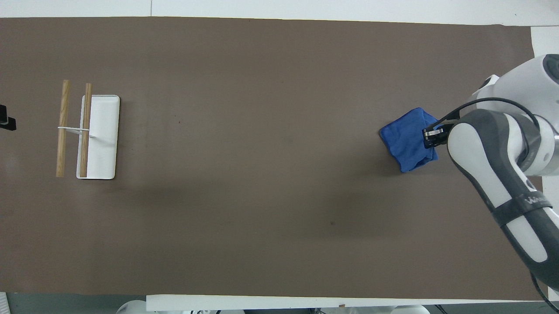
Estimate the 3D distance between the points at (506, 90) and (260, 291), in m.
0.72
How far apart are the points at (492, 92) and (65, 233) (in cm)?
104.8
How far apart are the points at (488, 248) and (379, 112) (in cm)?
48.7
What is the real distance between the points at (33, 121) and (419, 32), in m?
1.15
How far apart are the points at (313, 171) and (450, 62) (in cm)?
52.0
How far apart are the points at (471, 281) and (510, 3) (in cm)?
82.3
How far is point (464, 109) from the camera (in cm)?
56.1
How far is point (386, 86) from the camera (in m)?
0.88
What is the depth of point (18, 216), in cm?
83.3
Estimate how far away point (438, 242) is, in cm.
83.8
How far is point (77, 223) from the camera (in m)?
0.82
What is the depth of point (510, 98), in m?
0.46
